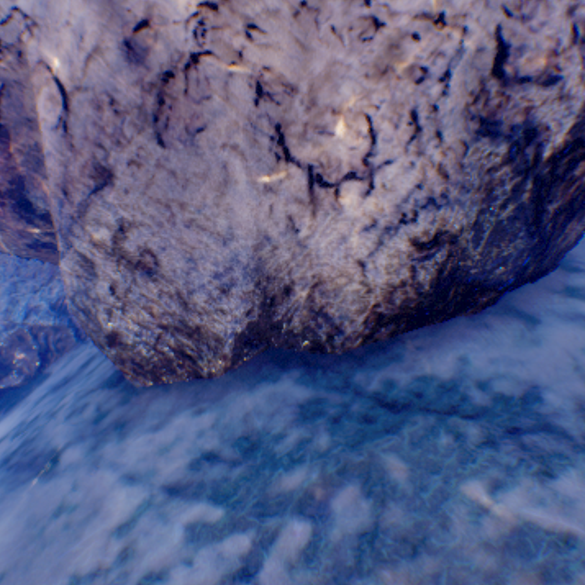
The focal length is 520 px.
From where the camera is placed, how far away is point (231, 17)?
269 cm

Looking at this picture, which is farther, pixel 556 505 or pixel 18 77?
pixel 18 77

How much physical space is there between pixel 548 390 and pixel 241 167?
191 centimetres

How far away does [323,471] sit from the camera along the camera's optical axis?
2.49 metres

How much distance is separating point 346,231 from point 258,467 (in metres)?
1.25

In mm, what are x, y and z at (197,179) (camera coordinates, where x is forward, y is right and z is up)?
(2861, -539, 640)

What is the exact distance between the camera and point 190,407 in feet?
9.68

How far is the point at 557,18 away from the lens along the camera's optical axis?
2.57 m

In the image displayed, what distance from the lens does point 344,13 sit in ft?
9.09

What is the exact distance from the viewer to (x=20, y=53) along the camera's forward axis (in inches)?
124

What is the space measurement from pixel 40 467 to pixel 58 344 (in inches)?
114

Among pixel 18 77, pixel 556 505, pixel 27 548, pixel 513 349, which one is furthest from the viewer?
pixel 18 77

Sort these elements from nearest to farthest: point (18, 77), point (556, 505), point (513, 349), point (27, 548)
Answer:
1. point (556, 505)
2. point (27, 548)
3. point (513, 349)
4. point (18, 77)

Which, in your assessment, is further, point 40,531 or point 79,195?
point 79,195

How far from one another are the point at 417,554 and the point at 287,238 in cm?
155

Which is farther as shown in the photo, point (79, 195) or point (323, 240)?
point (79, 195)

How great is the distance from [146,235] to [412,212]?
1.49m

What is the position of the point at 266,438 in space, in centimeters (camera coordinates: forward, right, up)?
(269, -14, -72)

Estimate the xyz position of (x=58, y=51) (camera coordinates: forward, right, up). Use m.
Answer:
(2.93, -1.40, 1.44)

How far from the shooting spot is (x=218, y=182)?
283 cm

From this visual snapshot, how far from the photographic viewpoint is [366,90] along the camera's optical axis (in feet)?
8.84

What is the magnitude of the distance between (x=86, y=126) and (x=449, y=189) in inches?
82.1

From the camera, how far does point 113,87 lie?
283 cm
